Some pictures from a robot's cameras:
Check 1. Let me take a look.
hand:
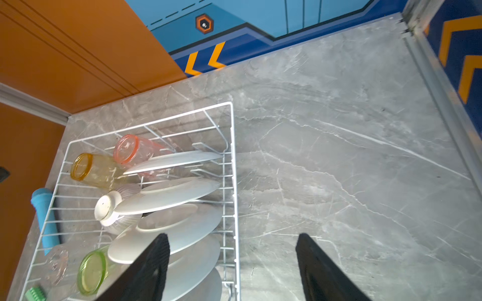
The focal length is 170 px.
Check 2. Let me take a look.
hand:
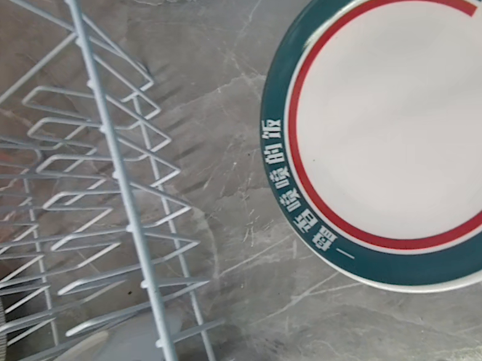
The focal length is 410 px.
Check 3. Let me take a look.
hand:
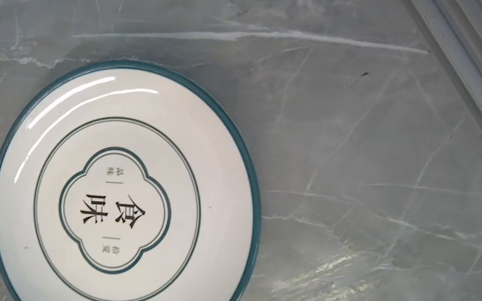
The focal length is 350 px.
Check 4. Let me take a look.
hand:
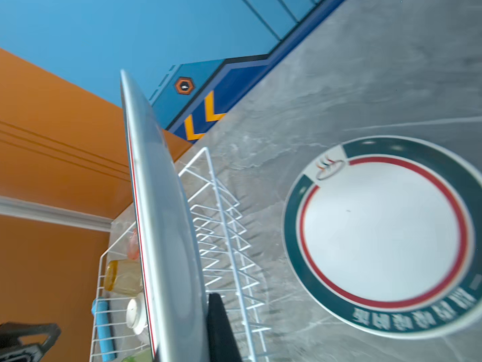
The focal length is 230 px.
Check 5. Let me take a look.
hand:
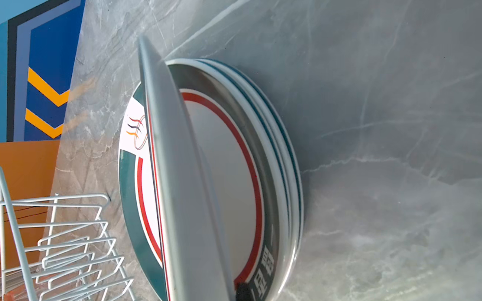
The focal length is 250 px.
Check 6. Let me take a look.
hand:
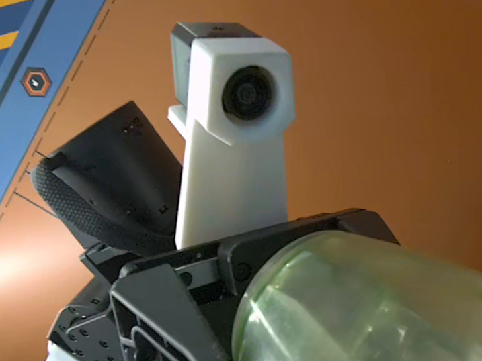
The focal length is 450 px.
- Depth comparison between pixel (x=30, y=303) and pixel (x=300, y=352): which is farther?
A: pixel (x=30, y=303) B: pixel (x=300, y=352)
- A
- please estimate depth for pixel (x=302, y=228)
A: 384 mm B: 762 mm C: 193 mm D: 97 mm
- C
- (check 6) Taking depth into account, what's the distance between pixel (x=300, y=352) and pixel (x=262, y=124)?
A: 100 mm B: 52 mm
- A
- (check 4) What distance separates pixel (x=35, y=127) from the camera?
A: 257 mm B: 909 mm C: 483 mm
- C
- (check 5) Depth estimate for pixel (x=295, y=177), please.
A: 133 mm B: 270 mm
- A
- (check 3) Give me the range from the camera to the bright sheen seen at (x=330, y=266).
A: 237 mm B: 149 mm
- A
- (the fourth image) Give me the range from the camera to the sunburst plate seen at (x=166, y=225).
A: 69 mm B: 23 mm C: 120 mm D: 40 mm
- A
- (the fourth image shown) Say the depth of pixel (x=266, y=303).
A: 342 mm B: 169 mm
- A
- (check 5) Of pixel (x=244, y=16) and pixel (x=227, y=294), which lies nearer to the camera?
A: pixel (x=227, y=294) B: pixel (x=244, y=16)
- A
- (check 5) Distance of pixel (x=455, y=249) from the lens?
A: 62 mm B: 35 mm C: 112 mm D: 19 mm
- C
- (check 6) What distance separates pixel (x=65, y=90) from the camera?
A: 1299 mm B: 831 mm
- B
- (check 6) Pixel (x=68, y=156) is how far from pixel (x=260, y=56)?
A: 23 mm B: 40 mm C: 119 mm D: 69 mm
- C
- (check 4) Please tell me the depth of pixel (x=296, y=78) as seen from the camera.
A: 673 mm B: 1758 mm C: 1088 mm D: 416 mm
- D
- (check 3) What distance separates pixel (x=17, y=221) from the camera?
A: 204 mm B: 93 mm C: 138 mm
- A
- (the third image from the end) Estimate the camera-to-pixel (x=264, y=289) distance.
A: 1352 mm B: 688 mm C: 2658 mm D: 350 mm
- D
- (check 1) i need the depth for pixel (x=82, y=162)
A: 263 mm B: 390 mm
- B
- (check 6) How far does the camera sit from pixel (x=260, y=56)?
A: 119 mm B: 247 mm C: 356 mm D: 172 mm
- D
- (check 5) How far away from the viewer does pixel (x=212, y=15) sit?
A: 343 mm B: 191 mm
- B
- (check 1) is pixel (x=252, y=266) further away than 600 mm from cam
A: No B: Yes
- A
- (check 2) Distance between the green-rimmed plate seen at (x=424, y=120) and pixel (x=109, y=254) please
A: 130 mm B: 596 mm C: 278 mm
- C
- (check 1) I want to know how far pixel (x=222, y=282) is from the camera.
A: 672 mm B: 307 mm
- B
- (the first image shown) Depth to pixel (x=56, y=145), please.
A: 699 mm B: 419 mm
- A
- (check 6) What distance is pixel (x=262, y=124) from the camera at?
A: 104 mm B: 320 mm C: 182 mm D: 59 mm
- C
